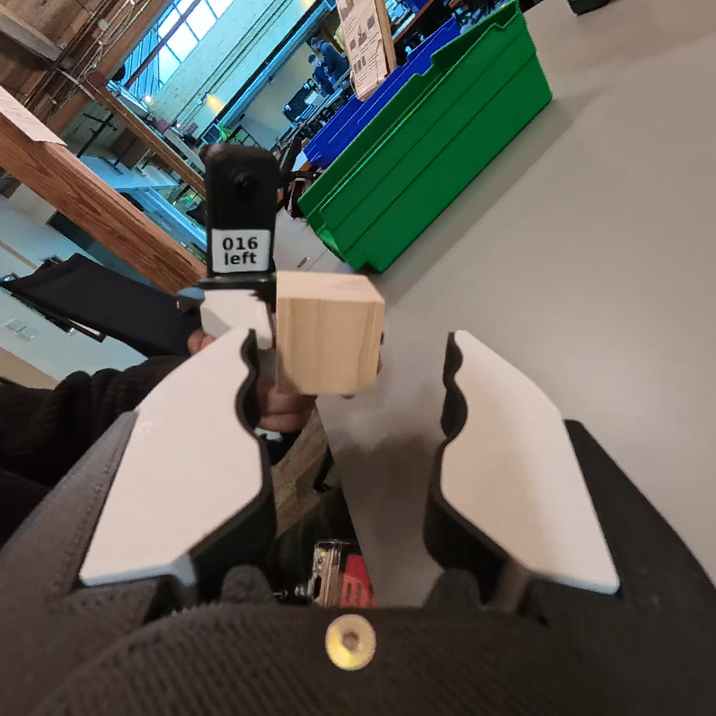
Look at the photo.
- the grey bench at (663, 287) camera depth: 0.209 m.
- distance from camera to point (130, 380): 0.395 m.
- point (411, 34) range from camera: 3.950 m.
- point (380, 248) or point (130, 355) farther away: Point (130, 355).
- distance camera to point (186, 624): 0.052 m.
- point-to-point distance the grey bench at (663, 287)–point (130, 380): 0.418 m.
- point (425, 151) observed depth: 0.432 m.
